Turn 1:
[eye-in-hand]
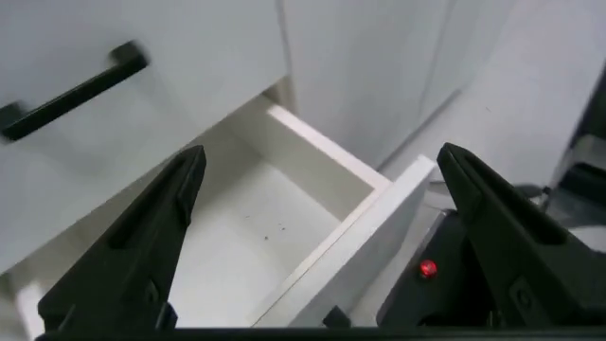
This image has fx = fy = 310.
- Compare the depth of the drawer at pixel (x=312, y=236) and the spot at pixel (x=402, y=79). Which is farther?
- The spot at pixel (x=402, y=79).
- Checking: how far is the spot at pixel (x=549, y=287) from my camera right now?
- 0.073 meters.
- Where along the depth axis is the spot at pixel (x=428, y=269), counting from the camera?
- 0.509 meters.
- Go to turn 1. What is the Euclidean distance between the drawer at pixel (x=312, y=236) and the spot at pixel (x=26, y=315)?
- 0.311 meters.
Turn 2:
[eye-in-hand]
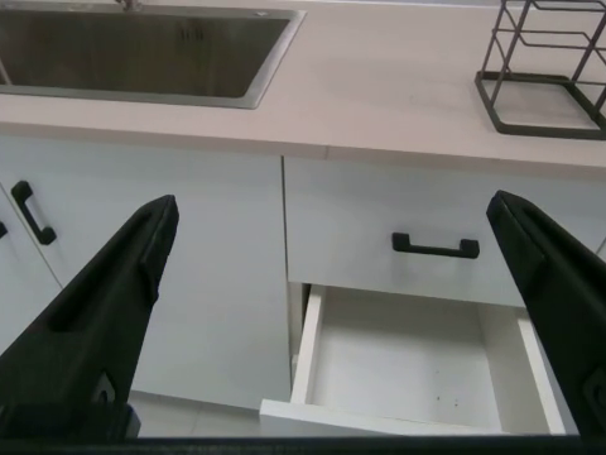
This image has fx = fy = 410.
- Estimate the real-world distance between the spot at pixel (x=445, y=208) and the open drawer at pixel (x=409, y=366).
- 0.327 meters.
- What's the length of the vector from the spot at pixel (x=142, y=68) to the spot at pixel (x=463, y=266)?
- 0.747 meters.
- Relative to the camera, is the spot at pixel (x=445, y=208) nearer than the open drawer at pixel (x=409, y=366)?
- Yes.
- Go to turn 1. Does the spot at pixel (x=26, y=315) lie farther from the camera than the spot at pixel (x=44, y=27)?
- Yes.
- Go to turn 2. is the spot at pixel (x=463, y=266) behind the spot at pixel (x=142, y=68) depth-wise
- No.
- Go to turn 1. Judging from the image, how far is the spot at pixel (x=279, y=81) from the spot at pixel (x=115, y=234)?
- 0.308 meters.
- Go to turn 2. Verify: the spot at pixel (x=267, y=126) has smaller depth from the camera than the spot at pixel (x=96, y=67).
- Yes.
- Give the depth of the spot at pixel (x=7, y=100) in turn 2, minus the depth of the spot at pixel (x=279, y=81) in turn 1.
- 0.137 meters.
